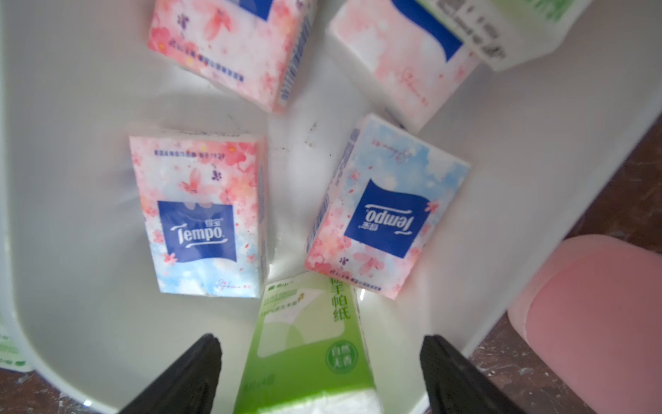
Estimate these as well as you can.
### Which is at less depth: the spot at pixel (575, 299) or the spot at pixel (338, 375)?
the spot at pixel (338, 375)

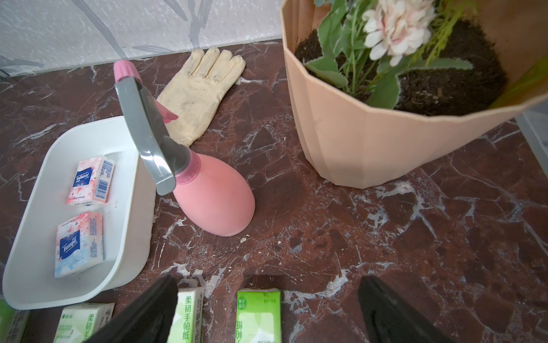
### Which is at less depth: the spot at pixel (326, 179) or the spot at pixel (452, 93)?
the spot at pixel (452, 93)

